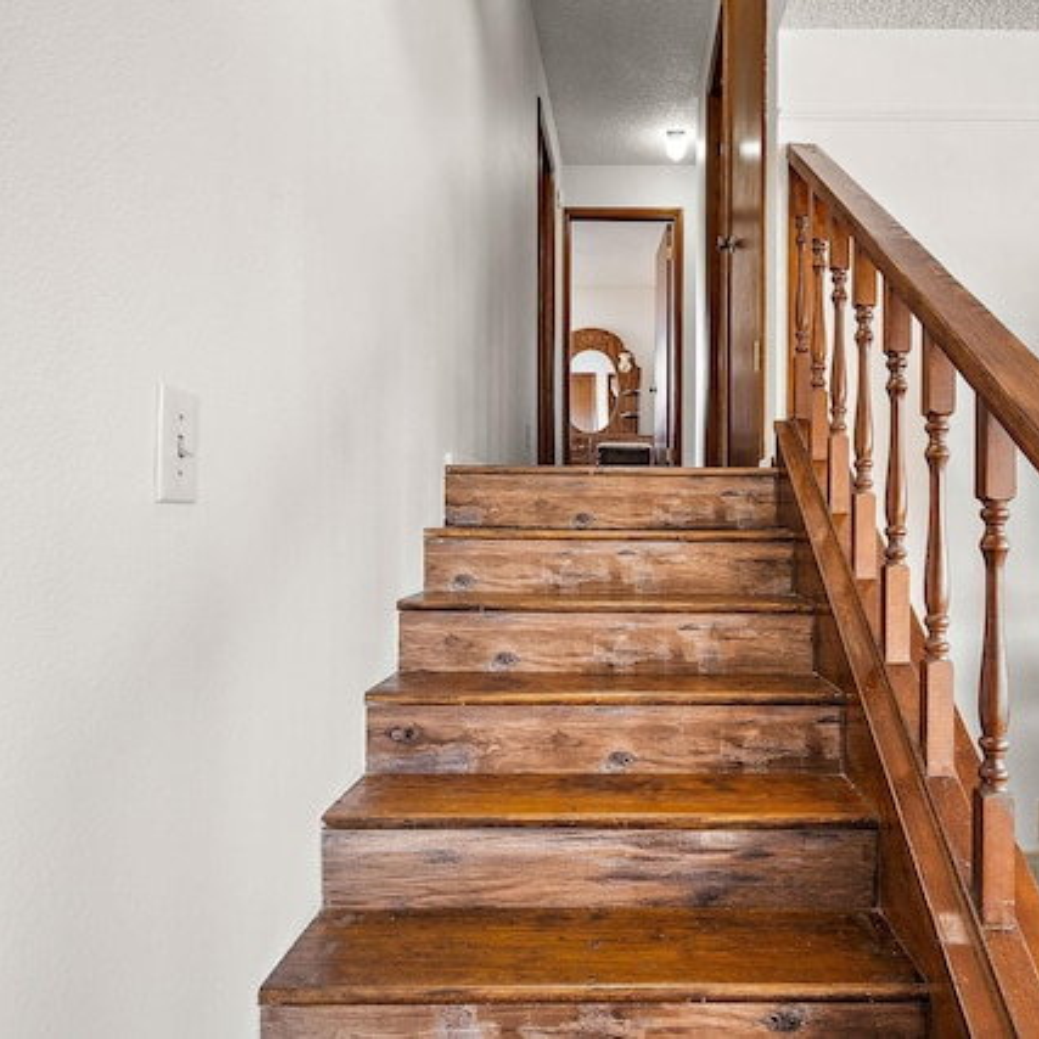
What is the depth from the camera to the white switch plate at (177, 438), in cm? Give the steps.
Opposite edges: (179, 388), (176, 504)
Real span across the view: about 11.9 cm
Apparent span = sqrt((179 - 176)^2 + (504 - 388)^2) = 116 px
Focal length: about 930 px
Distance from the camera = focal length * real span / apparent span = 930 * 11.9 / 116 = 95.4 cm
